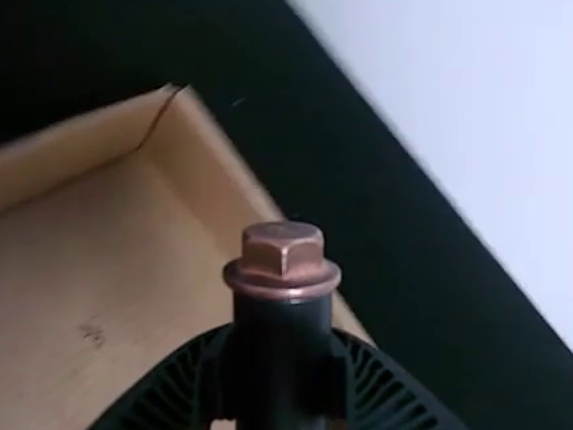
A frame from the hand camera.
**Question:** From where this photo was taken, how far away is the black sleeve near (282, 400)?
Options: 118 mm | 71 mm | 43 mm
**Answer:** 118 mm

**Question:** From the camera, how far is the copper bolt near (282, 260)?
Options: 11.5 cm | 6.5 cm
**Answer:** 11.5 cm

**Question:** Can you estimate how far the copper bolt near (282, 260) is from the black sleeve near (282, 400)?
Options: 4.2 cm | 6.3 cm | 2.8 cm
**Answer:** 2.8 cm

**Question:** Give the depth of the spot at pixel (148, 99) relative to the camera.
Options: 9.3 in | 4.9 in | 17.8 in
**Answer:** 9.3 in

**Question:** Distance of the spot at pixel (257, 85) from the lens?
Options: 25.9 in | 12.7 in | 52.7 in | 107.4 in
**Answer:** 12.7 in

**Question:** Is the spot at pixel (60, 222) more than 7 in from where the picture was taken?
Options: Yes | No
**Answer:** Yes

